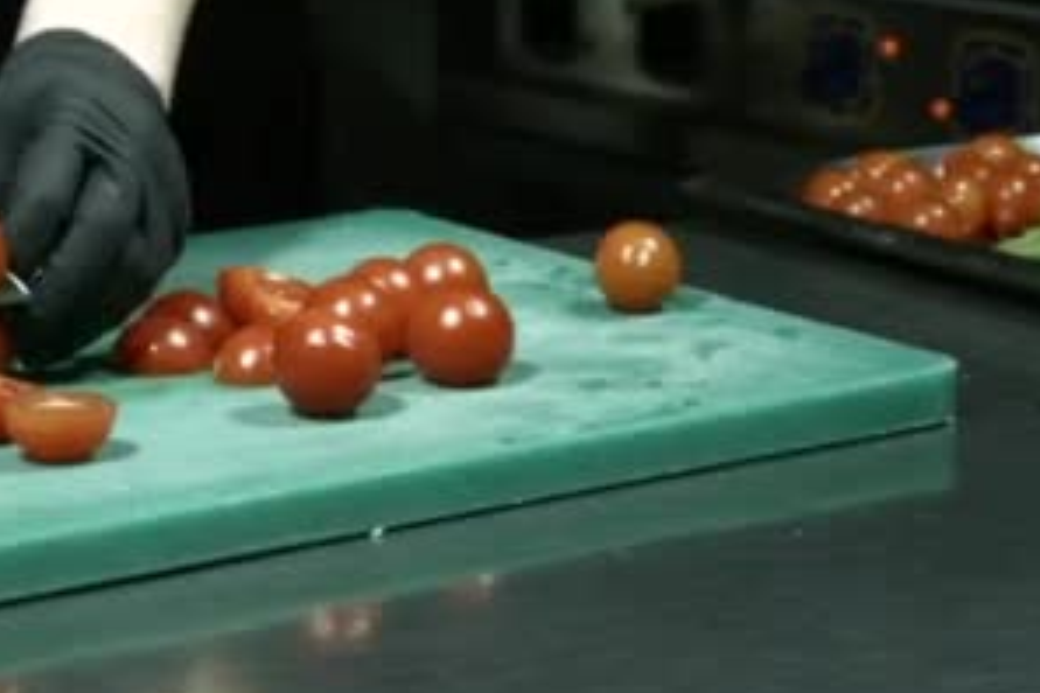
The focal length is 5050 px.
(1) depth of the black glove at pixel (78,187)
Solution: That's 1.85 m.
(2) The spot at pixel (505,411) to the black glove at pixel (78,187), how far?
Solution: Roughly 0.19 m in a straight line.
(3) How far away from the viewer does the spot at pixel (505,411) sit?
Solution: The camera is 1.77 m from the spot at pixel (505,411).
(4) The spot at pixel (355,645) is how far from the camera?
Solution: Roughly 1.58 m.
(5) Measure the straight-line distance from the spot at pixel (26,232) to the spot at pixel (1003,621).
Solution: Roughly 0.42 m.
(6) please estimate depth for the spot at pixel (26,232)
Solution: Around 1.83 m.
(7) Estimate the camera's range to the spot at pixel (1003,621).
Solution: I'd say 1.59 m.
